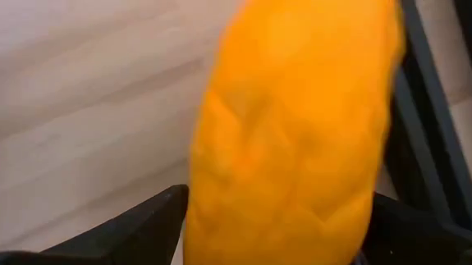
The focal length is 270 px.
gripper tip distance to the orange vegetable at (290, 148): 0.045 m
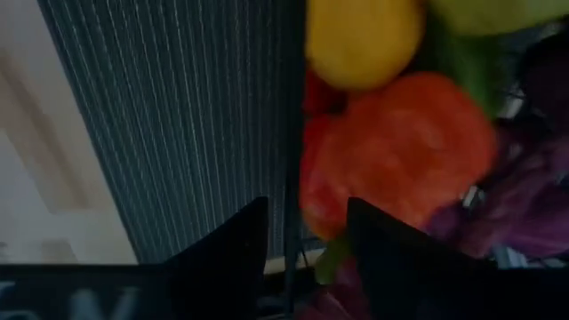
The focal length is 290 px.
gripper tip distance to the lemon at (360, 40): 0.080 m
